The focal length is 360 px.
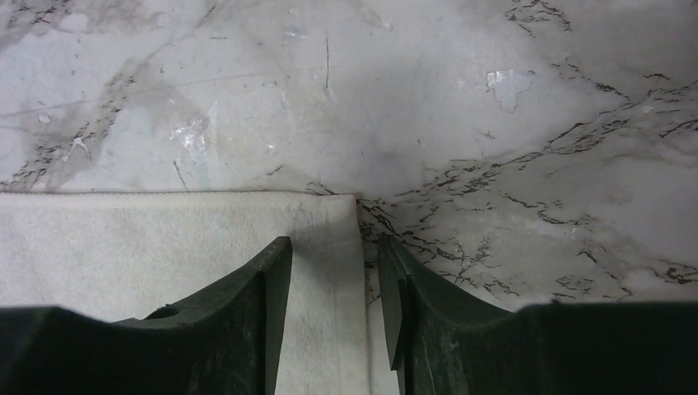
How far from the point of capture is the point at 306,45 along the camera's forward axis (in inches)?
5.42

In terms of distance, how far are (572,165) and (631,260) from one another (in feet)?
0.150

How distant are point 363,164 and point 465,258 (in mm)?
58

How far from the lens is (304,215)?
6.09 inches

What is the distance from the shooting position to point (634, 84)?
0.124m

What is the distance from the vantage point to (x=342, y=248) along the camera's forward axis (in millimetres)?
156

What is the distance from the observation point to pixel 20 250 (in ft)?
0.604

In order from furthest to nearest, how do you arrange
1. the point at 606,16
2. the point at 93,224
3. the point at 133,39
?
the point at 93,224, the point at 133,39, the point at 606,16

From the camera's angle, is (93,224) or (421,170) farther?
(93,224)

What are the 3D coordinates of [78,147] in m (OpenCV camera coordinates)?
(-0.127, -0.024, 0.164)

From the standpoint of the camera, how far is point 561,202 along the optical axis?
5.41 inches

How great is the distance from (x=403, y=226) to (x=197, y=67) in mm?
108

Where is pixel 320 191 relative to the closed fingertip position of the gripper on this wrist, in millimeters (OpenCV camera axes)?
(-6, -22, 2)

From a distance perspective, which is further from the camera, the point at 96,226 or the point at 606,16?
the point at 96,226

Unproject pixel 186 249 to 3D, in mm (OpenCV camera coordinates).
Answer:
(-78, 24, 169)

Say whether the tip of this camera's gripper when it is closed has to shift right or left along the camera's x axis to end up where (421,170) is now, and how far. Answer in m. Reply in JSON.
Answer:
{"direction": "right", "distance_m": 0.034}

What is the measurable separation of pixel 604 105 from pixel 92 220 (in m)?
0.227

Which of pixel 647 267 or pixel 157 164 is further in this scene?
pixel 157 164

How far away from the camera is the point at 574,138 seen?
0.131 metres

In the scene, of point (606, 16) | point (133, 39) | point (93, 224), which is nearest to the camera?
point (606, 16)

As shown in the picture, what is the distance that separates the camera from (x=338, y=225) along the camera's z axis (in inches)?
6.04

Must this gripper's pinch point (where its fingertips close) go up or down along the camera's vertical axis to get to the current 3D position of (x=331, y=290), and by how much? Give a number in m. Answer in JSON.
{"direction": "down", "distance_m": 0.023}

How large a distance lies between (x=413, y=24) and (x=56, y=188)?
18.1 cm

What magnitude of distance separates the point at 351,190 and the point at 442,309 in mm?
82

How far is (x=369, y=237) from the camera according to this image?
15.3cm

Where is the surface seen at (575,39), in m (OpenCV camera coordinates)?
(0.078, -0.056, 0.123)

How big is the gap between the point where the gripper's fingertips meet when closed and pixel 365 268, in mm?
19
